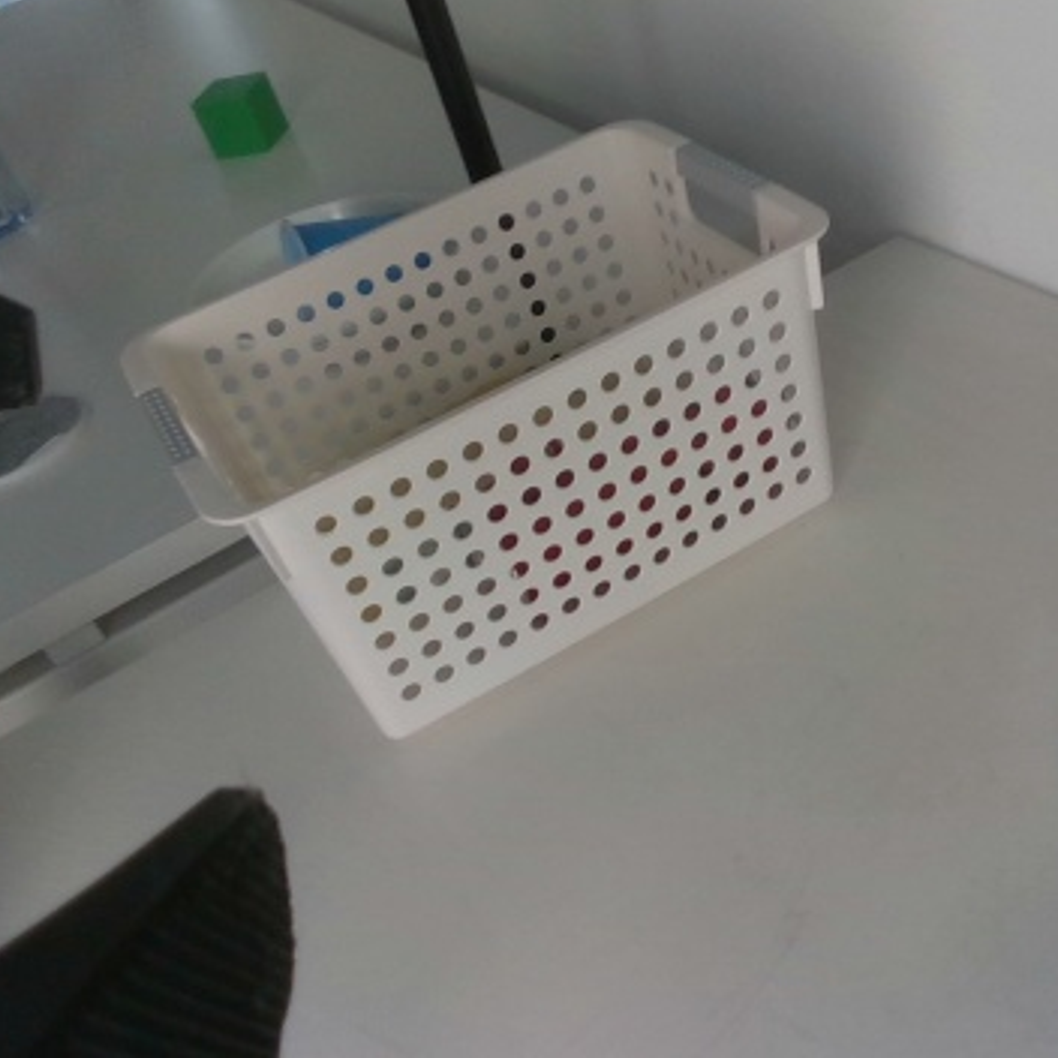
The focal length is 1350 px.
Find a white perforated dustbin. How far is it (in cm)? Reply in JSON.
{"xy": [518, 428], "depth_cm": 51.6}
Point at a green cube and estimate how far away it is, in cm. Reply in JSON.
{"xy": [235, 112], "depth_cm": 108.4}
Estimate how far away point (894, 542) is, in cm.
62.1
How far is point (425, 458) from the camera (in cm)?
50.2
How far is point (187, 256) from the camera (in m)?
0.973
